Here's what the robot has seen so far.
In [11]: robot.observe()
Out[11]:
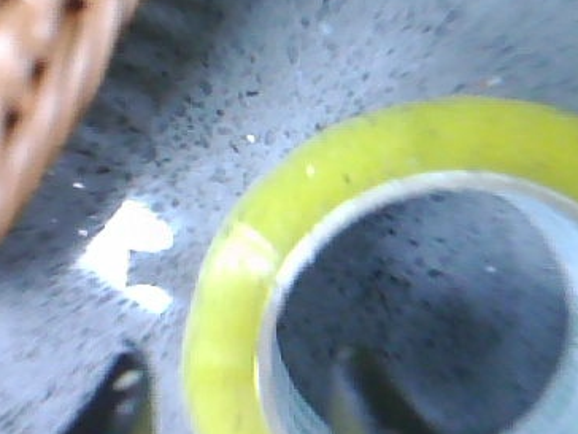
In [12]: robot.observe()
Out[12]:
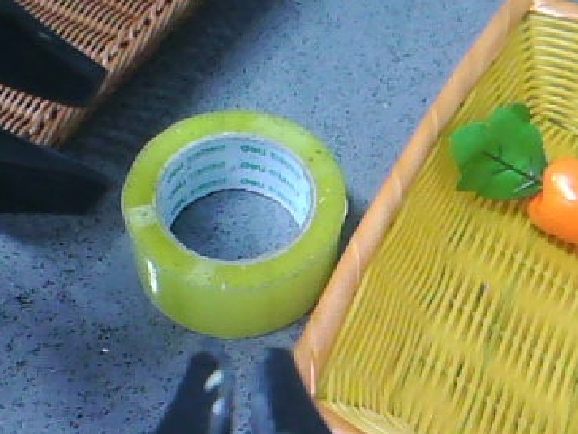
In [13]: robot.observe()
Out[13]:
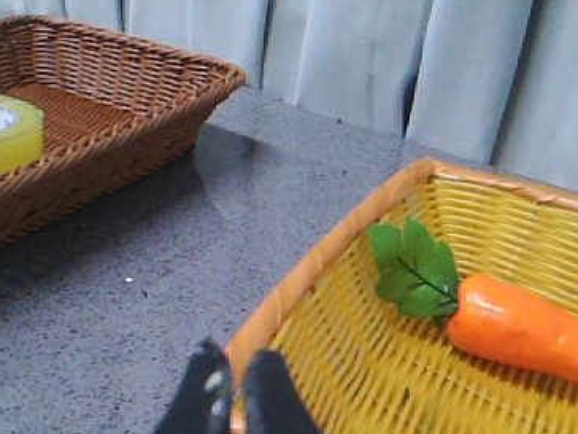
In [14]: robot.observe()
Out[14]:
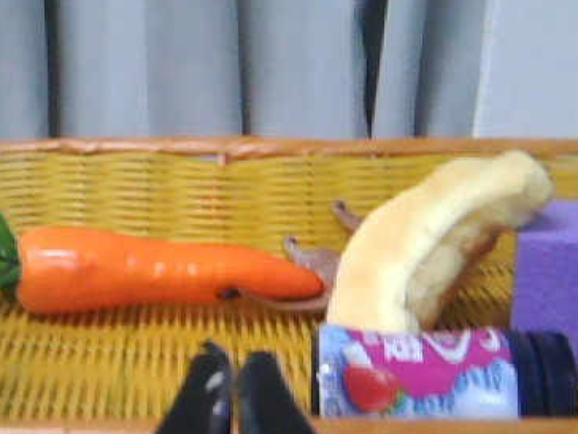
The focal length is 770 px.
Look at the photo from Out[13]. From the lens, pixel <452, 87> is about 669 millimeters away.
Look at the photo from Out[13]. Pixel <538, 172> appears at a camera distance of 684 millimeters.
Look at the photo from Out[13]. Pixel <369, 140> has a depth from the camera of 692 millimeters.
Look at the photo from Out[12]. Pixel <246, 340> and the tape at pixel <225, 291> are 47 millimeters apart.
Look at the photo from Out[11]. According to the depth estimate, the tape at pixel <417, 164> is 157 millimeters from the camera.
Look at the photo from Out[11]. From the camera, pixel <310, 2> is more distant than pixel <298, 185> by 41 millimeters.
